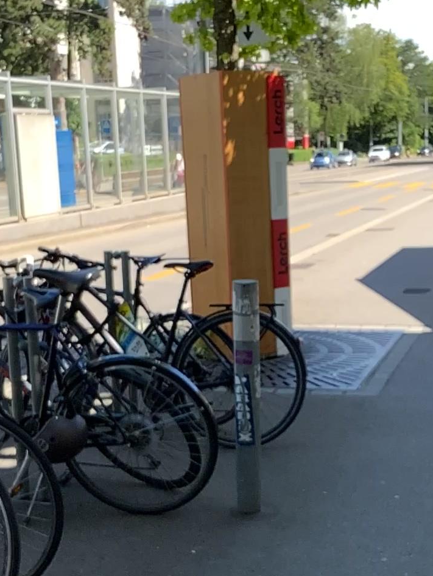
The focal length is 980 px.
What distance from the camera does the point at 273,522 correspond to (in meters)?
3.83

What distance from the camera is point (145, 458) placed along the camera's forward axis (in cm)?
394

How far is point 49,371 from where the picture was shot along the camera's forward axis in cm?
392

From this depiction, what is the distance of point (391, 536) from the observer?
3617 mm

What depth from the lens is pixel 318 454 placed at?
15.4 ft

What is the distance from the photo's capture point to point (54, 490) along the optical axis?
3.20 m

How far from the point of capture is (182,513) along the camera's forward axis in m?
4.00
